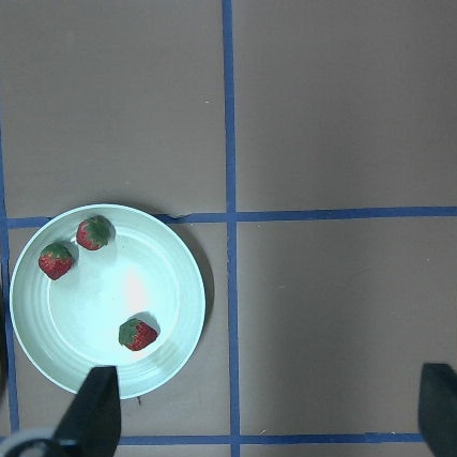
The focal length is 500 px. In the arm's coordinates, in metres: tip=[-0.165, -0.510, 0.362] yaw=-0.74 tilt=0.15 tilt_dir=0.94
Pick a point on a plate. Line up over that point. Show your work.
Plate: at (143, 275)
Spot straight below the gripper: (257, 272)
Error right in the image ~ -0.116 m
Error up in the image ~ -0.002 m
Image right, in the arm's axes = (cos(yaw), sin(yaw)) = (cos(-0.74), sin(-0.74)) = (0.738, -0.674)
Image up, in the arm's axes = (-sin(yaw), cos(yaw)) = (0.674, 0.738)
Move = error right * image right + error up * image up = -0.116 * (0.738, -0.674) + (-0.002) * (0.674, 0.738) = (-0.087, 0.077) m
Target = tip + move = (-0.165, -0.510) + (-0.087, 0.077) = (-0.252, -0.433) m
Length of the move = sqrt((-0.087)**2 + 0.077**2) = 0.116 m
Lined up to begin with (within 0.02 m)? 0.116 >= 0.02, so no
